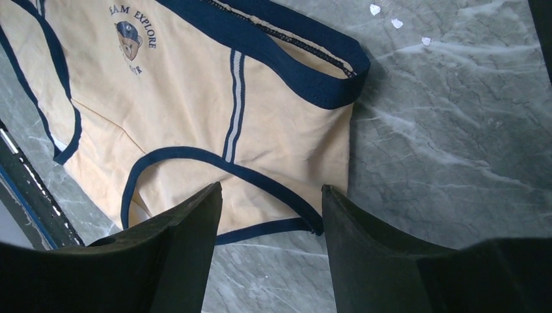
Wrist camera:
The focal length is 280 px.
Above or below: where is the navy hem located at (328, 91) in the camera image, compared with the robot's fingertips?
above

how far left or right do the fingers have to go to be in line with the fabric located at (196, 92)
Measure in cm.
left 4 centimeters

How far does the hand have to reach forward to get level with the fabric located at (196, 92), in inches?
approx. 2 inches

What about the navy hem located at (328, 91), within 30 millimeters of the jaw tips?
nope

